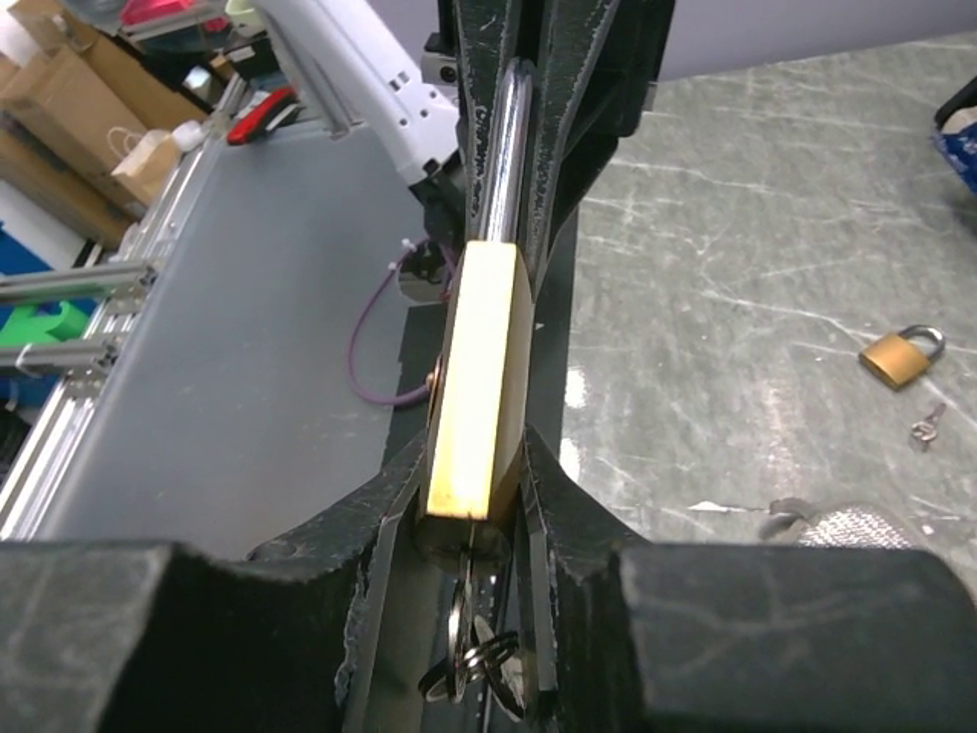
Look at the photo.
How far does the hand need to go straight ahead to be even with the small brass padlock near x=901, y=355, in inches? 8.3 inches
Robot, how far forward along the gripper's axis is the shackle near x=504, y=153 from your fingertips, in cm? 4.6 centimetres
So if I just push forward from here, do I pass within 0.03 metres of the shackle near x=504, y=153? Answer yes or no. no
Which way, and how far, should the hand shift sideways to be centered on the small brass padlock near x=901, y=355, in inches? right: 12.0 inches
